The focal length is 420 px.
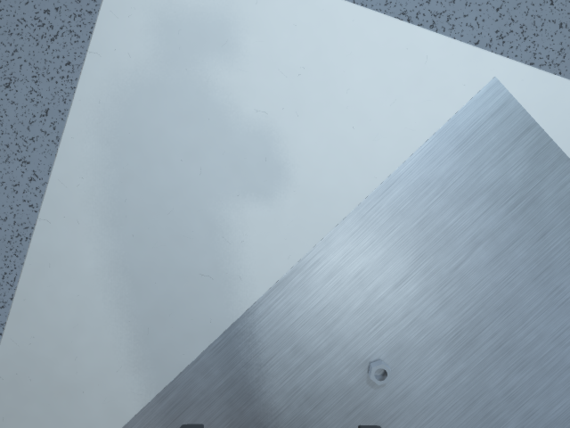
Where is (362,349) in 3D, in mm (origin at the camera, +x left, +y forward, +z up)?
(-77, 425, -135)

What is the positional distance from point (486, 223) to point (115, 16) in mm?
409

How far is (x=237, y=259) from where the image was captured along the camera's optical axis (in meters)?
0.421

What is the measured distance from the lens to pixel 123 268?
423mm

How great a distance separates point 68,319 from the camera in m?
0.428

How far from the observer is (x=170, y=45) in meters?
0.405

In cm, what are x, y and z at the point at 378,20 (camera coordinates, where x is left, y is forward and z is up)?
(-8.8, 40.0, 18.3)

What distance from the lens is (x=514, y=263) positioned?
41.6cm

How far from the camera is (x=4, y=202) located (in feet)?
4.124

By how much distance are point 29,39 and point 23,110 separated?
0.201m

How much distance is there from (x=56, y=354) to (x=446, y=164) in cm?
43.3

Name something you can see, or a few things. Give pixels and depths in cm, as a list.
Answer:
- nut (383, 377): 42.1 cm

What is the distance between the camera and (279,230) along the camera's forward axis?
41.8 cm

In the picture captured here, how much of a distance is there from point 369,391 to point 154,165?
1.022ft

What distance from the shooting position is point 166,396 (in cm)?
43.2
